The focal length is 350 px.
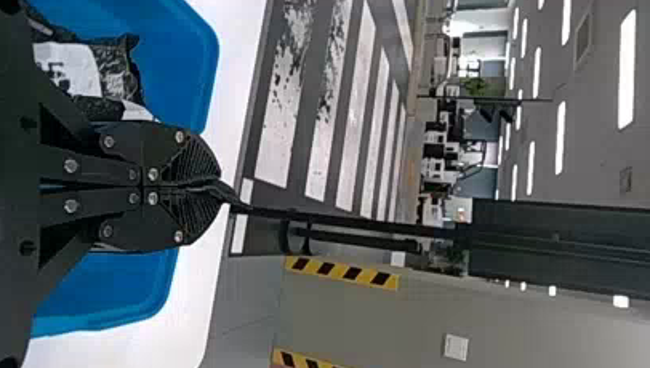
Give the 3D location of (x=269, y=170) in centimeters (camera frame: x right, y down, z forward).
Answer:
(-34.5, -8.5, 218.7)

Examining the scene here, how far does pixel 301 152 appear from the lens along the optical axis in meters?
2.579

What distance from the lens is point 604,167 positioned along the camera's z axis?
13.295 ft

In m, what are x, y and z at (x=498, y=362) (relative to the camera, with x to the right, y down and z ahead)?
(0.972, 1.001, 1.915)

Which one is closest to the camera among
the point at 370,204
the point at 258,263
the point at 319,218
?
the point at 319,218

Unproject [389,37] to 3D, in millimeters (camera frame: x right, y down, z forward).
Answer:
(928, -2099, 4948)

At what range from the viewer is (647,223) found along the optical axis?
1278 millimetres

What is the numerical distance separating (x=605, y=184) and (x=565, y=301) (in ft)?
9.268

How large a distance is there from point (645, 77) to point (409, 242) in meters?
3.139

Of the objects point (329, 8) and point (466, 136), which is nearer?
point (329, 8)

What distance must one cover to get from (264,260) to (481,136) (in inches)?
347.11

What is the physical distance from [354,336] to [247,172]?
1.240 metres

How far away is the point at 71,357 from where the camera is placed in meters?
0.350

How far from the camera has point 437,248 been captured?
13.510 meters

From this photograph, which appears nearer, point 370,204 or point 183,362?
point 183,362

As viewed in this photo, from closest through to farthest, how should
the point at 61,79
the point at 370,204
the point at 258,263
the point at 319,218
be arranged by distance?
1. the point at 61,79
2. the point at 319,218
3. the point at 258,263
4. the point at 370,204

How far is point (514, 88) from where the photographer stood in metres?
8.878

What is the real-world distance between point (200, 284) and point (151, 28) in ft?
1.163

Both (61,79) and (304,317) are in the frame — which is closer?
(61,79)

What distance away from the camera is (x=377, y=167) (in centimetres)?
485.0

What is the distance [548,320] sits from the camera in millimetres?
1874

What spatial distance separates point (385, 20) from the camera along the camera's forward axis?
4.596 m

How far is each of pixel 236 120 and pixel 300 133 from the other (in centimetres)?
196.7
